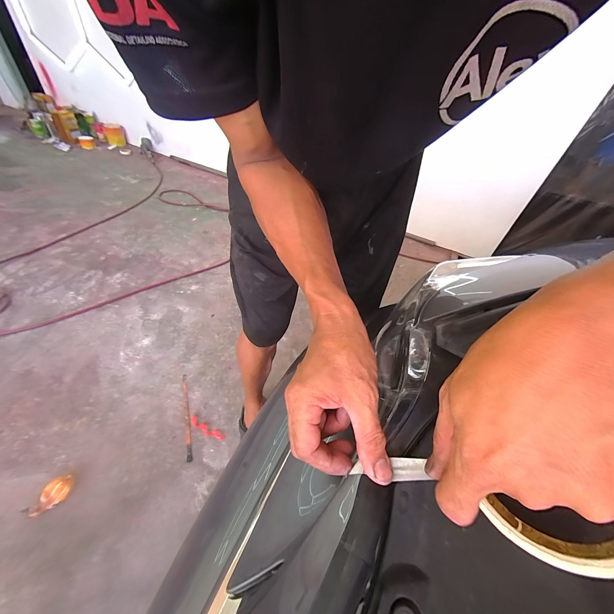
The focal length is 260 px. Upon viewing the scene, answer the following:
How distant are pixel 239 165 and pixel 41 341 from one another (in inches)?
53.98

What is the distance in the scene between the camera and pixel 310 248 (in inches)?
10.95

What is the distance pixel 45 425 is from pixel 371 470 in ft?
3.93

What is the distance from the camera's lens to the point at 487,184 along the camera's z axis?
5.747 ft

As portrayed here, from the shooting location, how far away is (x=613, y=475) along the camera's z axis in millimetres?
113

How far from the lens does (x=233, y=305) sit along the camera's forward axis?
1.28 metres

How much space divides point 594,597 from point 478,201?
7.137ft

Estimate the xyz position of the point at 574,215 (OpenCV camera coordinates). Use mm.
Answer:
(1685, -574, 1631)

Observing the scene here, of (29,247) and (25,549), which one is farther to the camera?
(29,247)

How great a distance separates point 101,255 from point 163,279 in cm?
46.3

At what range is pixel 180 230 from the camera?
179.3 cm

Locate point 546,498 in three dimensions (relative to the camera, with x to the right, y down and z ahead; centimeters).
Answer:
(11.3, 9.1, 12.2)

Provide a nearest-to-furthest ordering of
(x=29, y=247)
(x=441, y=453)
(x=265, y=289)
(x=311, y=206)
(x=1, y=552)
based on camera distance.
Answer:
(x=441, y=453) < (x=311, y=206) < (x=265, y=289) < (x=1, y=552) < (x=29, y=247)

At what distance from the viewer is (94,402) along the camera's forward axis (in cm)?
94.1

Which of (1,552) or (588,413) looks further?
(1,552)

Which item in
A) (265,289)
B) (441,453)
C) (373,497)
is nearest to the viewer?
(441,453)

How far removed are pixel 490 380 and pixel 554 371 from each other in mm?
26

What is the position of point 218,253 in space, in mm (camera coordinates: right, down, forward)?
(-549, -333, 1601)

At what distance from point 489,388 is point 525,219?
87.00 inches

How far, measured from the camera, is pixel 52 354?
1.08 metres

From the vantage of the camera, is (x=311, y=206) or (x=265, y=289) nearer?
(x=311, y=206)

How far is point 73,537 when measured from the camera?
70.9cm

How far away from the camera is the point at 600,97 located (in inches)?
53.72
